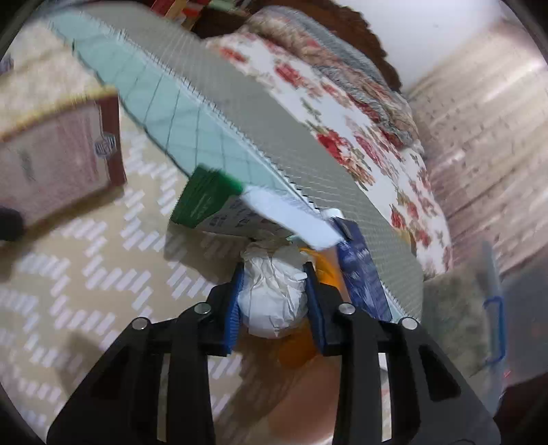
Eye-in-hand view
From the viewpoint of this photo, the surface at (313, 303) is 86 millimeters away.
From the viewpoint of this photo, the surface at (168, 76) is 186 millimeters away.
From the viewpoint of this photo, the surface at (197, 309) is 77 millimeters away.
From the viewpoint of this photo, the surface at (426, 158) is 1248 millimeters away.
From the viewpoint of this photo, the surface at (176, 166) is 150 millimeters away.
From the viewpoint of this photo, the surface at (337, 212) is 185 millimeters away.
